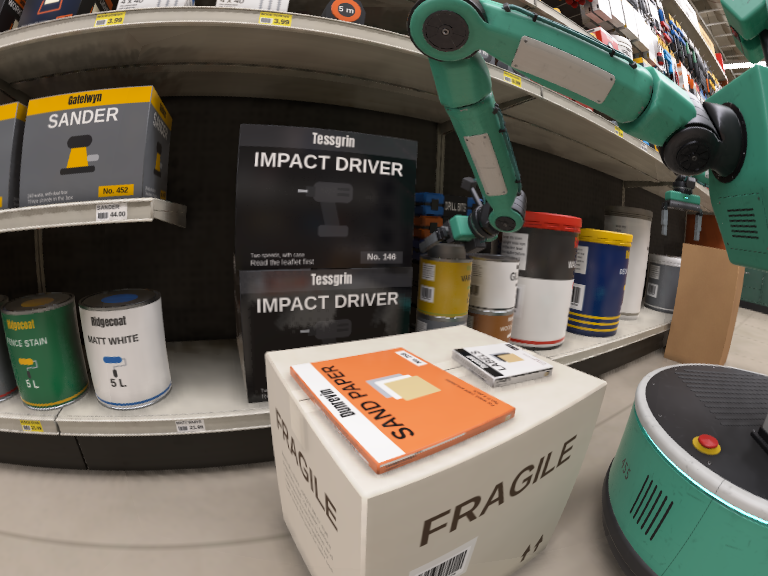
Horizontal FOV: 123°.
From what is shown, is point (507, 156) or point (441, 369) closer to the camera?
point (441, 369)

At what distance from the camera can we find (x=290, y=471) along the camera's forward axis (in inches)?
16.20

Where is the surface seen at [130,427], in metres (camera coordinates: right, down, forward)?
(-0.462, 0.254, 0.503)

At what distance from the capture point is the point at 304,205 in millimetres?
607

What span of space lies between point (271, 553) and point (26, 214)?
2.213 feet

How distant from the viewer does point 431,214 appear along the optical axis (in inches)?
36.21

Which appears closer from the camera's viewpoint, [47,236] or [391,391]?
[391,391]

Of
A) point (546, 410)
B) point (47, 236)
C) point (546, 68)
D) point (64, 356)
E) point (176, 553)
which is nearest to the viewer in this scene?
point (546, 410)

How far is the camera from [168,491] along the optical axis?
1.770ft

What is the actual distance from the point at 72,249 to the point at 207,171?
45.7cm

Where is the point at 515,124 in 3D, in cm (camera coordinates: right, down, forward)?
(42.2, -52.5, 101.4)

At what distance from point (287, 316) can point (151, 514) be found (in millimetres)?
474

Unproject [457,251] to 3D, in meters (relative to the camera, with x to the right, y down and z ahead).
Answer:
(0.163, -0.081, 0.781)

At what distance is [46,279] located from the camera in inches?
27.42

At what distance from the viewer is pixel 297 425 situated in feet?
1.14

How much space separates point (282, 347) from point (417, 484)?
45.1 cm

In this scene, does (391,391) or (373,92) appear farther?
(373,92)

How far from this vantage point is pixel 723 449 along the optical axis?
0.953 ft

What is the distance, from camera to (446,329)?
0.62 metres

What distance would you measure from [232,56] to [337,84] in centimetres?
28.4

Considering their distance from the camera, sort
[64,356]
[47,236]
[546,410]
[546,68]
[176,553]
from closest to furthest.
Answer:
[546,410] → [546,68] → [176,553] → [64,356] → [47,236]

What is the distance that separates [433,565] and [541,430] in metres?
0.18

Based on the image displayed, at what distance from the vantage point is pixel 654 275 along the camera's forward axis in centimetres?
155.9
